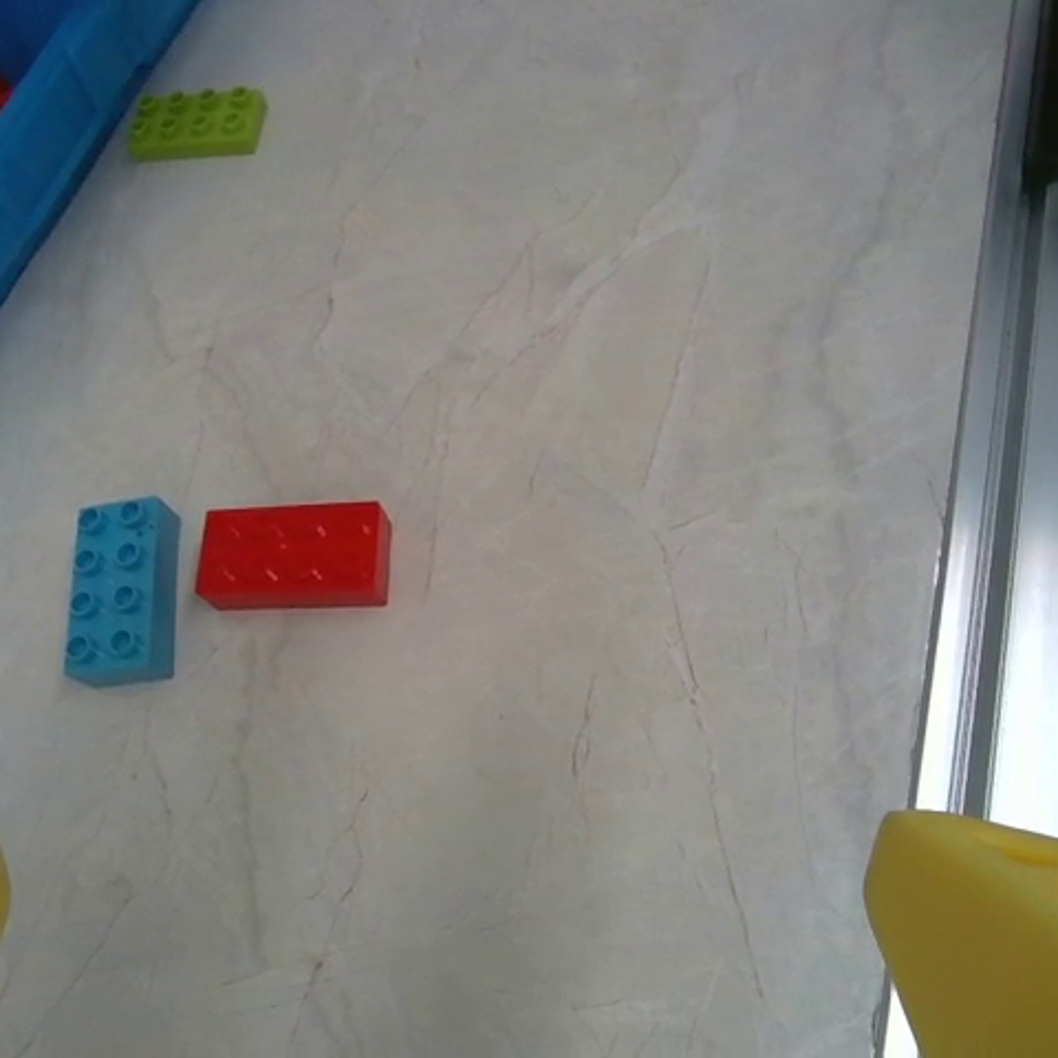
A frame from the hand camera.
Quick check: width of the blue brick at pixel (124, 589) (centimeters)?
3.5 centimeters
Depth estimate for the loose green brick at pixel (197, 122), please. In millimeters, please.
403 millimeters
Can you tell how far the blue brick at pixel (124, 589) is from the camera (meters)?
0.299 meters
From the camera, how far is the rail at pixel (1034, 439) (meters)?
0.280 meters
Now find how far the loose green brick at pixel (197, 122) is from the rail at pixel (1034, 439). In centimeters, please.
36.8 centimeters
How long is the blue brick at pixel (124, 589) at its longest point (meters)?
0.066 meters
